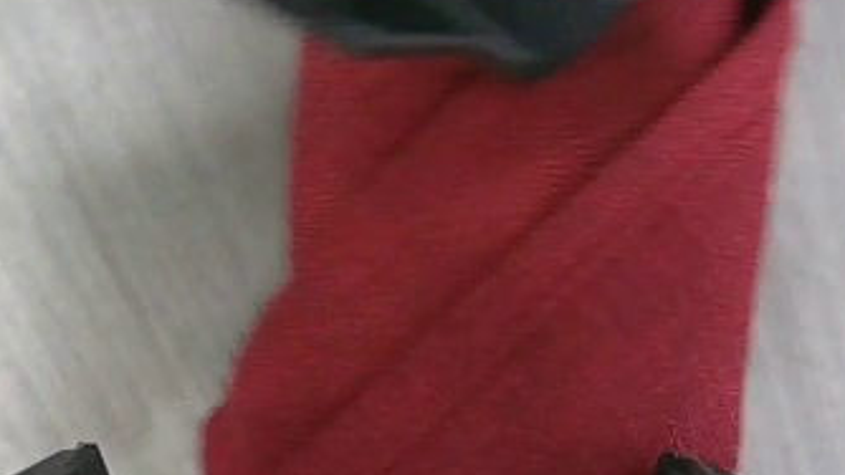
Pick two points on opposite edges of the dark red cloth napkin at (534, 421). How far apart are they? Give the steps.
Real size ≈ 8.1 cm
Edges: (232, 384), (737, 447)
Size in pixels = sqrt((737 - 232)^2 + (447 - 384)^2) = 509 px
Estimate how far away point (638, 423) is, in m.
0.148
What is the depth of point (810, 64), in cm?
17.3
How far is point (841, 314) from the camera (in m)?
0.187
